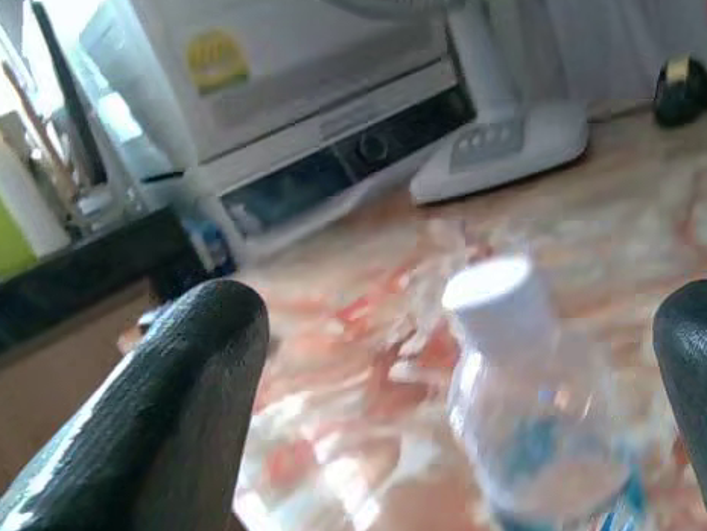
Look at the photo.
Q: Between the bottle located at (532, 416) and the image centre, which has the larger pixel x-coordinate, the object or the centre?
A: The object
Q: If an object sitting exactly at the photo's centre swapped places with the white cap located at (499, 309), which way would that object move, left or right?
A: Right
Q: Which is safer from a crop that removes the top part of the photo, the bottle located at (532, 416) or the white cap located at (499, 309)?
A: The bottle
